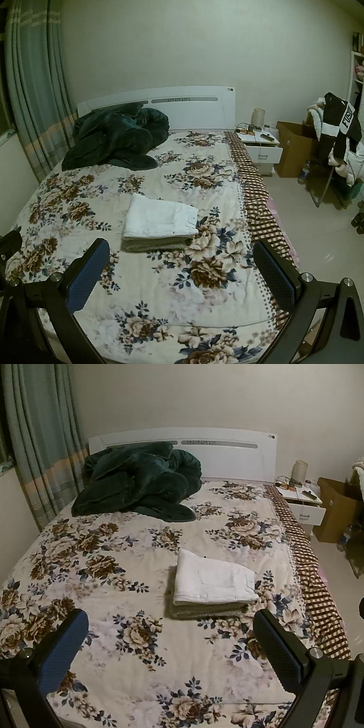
**Question:** Give the range difference of pixel (237, 426) relative to the bed at (115, 577). In m, please. Number only.
**Answer:** 0.65

**Question:** Would you say the greenish folded garment at (207, 610) or pixel (108, 432) is farther from the camera?
**Answer:** pixel (108, 432)

**Question:** Tell me how far into the scene pixel (280, 439) sits, measured from the camera. In m, please. Number only.
**Answer:** 1.50

**Question:** How far from the camera would you say pixel (56, 510) is? In m, please. Number only.
**Answer:** 1.39

**Question:** Pixel (129, 420) is how far from the camera? In m, please. Number only.
**Answer:** 1.54

**Question:** Is pixel (194, 599) less than 0.45 metres away from where the picture was taken? Yes or no?
**Answer:** No

**Question:** What's the range from the camera to pixel (170, 450)? In m, please. Number only.
**Answer:** 1.36

